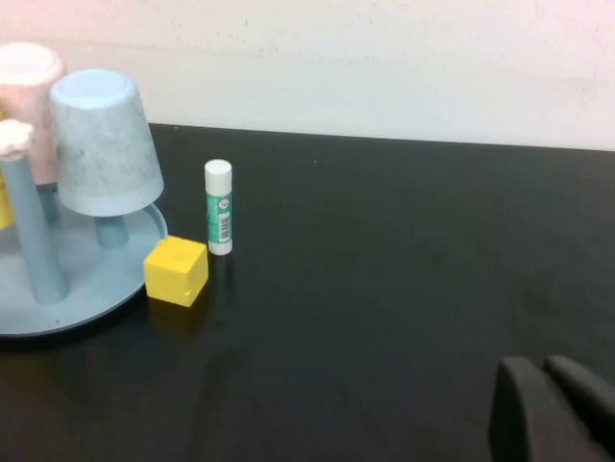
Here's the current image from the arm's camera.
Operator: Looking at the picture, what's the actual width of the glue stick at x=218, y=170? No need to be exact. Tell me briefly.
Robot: Around 2 cm across.
